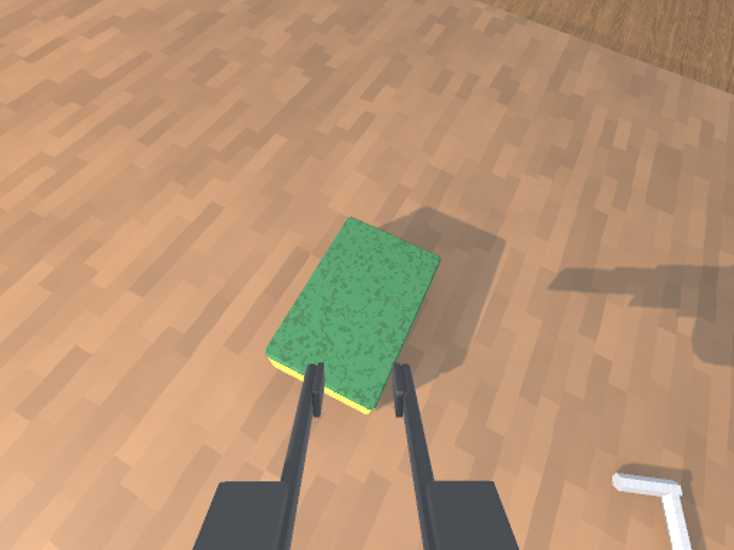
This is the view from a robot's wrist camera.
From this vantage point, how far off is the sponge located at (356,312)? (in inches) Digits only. 6.9
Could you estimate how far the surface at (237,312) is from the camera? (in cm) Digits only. 19.9
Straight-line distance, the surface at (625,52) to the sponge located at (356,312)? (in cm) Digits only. 235.2
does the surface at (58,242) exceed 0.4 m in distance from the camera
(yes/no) no
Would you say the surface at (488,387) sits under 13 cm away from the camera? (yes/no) no
